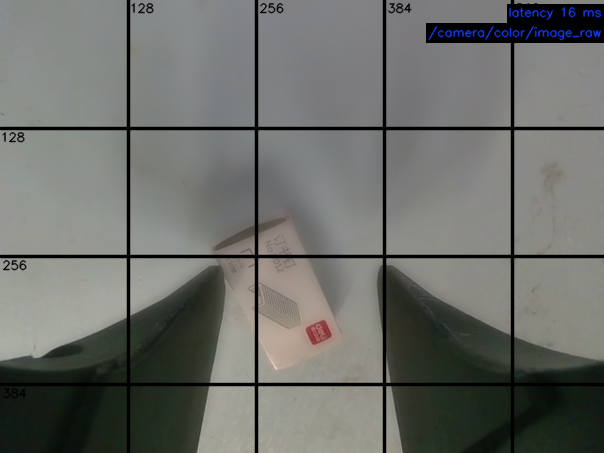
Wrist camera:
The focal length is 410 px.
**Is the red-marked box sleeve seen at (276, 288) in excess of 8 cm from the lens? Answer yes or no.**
Yes

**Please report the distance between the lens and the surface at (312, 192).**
About 15.9 cm.

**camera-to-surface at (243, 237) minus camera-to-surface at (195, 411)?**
3.6 cm.

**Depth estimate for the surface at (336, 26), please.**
14.5 cm or so.

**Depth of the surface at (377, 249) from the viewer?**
Depth: 16.8 cm.

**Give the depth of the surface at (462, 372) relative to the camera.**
6.9 cm.

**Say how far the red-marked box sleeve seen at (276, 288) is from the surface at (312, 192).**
3.9 cm

